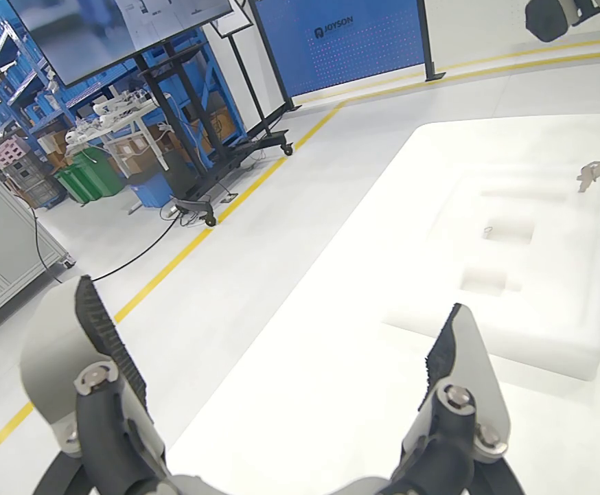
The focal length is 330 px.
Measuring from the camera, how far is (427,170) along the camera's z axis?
63.9 centimetres

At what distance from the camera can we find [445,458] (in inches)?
2.66

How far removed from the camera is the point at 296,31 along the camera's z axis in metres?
3.408

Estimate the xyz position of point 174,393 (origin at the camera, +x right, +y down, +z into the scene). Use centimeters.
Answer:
(-48.6, 56.4, 118.7)

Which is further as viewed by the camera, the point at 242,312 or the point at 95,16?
the point at 95,16

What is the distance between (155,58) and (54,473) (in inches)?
110.68

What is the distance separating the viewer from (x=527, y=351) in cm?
31.1

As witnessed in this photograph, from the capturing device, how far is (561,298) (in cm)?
30.9

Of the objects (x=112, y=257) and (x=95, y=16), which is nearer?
(x=95, y=16)

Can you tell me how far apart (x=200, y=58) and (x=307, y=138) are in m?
1.129

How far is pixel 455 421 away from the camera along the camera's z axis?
76 mm

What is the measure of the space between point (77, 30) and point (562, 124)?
2.198 meters

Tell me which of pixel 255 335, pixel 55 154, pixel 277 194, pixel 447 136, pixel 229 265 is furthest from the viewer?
pixel 55 154

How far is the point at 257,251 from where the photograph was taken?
1.807m

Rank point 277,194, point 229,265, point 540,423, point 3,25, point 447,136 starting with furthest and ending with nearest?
point 3,25, point 277,194, point 229,265, point 447,136, point 540,423

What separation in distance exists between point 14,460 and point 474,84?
3.596 m

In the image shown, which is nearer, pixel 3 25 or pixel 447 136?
pixel 447 136

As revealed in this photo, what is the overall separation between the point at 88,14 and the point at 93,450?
2.414 m

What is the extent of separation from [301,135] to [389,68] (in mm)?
1010

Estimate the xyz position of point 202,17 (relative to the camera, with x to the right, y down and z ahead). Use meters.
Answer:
(-0.677, -1.590, 2.377)

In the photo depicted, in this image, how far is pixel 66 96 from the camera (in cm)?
353.3

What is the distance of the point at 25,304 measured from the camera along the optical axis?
232.8 cm

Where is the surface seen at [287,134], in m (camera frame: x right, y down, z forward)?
(-0.119, -1.080, 3.301)
